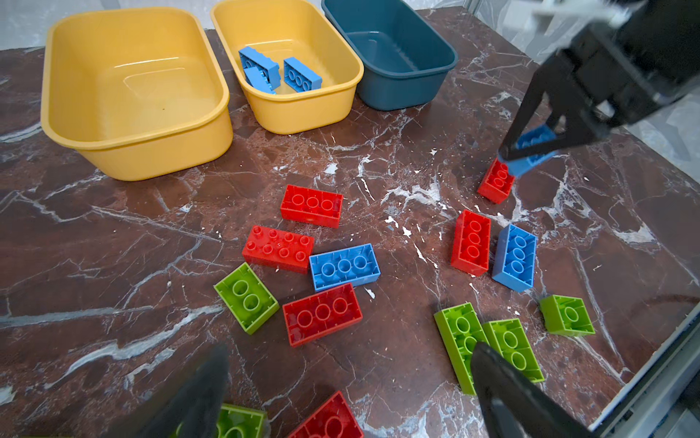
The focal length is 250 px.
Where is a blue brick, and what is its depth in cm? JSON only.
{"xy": [348, 265], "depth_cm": 24.3}
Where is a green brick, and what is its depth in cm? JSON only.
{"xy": [251, 303], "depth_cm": 21.7}
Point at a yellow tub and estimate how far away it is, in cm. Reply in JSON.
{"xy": [135, 92], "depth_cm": 34.3}
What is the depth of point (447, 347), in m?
0.225
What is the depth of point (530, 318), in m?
0.258
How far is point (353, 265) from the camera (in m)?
0.241
